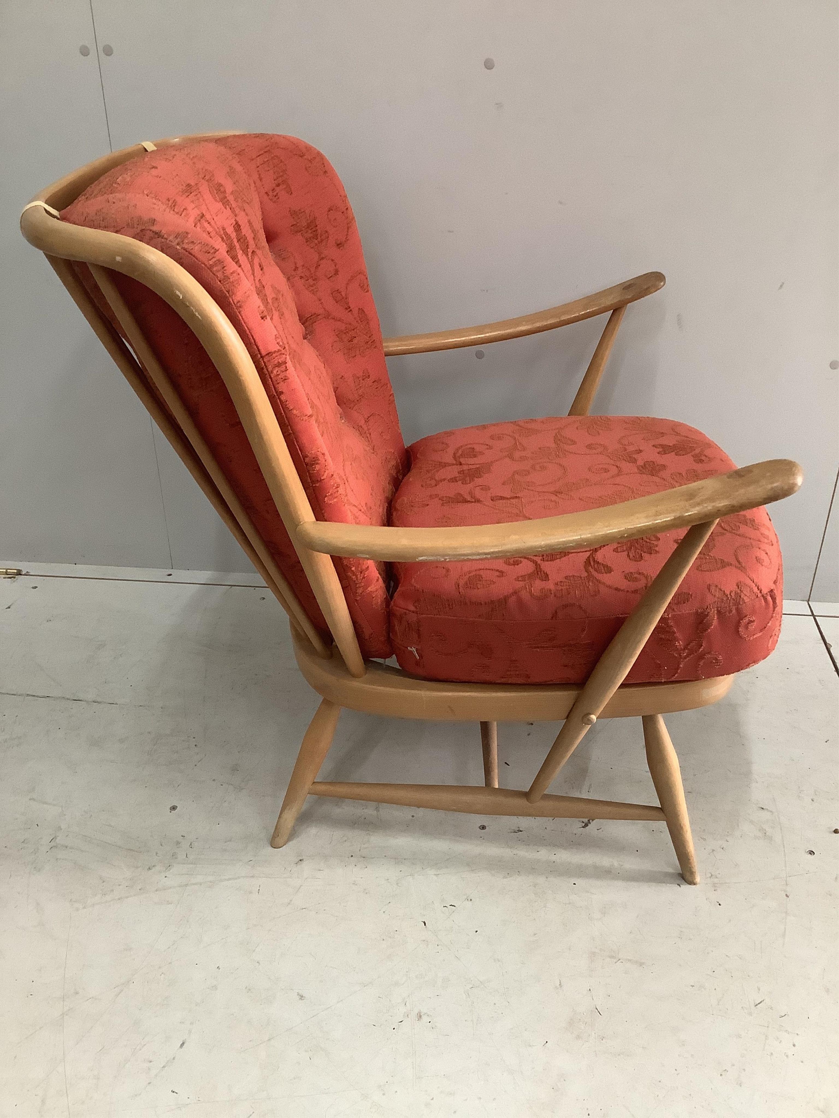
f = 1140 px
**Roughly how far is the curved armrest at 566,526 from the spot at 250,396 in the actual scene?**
0.36 metres.

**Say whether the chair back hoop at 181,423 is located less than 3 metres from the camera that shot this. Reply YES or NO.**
YES.

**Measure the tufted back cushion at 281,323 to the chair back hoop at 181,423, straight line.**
0.18 metres.

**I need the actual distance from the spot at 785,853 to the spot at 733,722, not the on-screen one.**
0.29 metres.

